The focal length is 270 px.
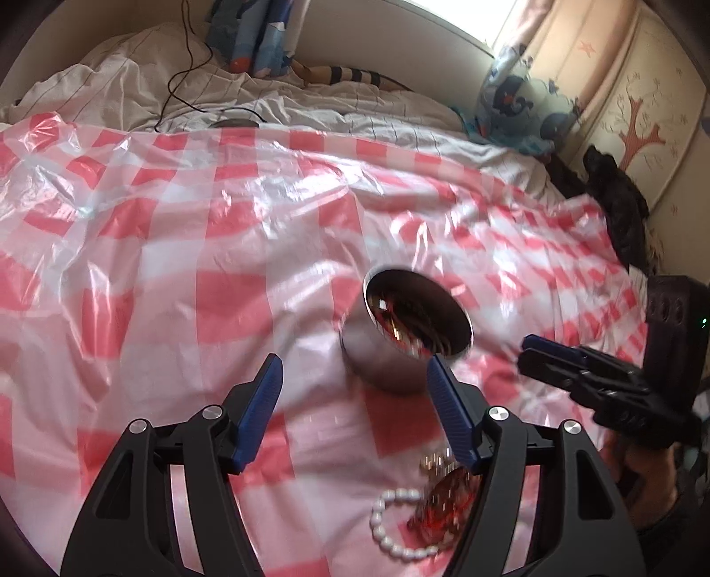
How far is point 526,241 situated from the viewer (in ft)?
1.613

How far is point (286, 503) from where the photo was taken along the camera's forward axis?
0.122 meters

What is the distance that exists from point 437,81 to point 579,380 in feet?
3.662

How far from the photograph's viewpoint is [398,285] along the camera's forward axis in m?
0.243

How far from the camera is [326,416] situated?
0.556ft

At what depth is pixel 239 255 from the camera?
20.3 cm

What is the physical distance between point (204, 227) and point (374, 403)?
210 millimetres

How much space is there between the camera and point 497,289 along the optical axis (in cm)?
32.0

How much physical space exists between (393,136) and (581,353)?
577mm

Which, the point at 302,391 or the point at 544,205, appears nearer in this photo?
the point at 302,391

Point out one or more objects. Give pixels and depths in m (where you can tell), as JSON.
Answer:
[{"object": "red-and-white checked plastic sheet", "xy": [199, 248], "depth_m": 0.197}, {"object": "white pearl bracelet", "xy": [390, 528]}, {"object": "dark cloth", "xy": [621, 208]}, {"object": "steel bowl", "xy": [416, 320], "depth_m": 0.245}, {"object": "black cable", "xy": [183, 75]}, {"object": "rumpled white striped bed cover", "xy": [133, 84]}]

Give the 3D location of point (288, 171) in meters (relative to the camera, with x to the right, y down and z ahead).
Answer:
(-0.085, -0.154, 0.328)

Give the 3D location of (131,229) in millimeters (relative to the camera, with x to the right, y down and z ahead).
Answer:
(-201, -54, 183)

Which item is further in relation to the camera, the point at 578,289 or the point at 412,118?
the point at 412,118

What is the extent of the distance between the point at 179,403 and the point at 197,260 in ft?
0.346

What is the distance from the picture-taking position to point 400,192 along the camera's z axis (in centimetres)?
36.7

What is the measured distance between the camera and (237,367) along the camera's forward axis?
6.45 inches

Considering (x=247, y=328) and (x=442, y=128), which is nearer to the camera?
(x=247, y=328)
